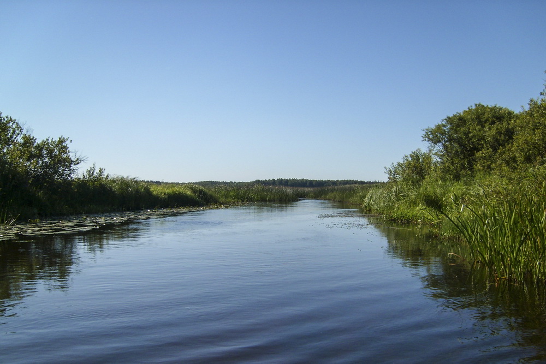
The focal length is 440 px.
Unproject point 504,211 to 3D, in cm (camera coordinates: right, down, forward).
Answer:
(425, 54, 800)

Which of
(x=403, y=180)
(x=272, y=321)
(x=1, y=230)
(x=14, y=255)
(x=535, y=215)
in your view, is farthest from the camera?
(x=403, y=180)

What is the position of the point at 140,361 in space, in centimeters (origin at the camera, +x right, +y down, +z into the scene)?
(-145, 196, 476)

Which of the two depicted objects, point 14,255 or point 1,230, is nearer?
point 14,255

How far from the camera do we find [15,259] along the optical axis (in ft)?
35.5

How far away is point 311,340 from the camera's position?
540cm

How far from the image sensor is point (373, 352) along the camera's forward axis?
507 centimetres

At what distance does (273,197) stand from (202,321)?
50823mm

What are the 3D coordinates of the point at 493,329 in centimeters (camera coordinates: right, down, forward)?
(294, 196, 579)

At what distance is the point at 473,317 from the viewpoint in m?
6.29

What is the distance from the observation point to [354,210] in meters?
33.4

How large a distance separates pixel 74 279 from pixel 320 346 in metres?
5.84

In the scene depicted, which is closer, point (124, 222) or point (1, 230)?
point (1, 230)

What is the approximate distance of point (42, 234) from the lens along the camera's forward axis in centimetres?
1571

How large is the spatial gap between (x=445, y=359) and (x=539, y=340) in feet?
4.60

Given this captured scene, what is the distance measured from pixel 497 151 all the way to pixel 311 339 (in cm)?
1929

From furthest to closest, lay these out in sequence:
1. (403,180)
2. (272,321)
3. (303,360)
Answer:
(403,180), (272,321), (303,360)

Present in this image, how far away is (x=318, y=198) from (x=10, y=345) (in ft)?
204

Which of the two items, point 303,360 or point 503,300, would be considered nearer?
point 303,360

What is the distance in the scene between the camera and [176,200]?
37406mm

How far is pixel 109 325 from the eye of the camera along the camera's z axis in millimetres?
5977

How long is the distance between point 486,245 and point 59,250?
11079mm

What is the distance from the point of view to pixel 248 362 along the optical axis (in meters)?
4.75
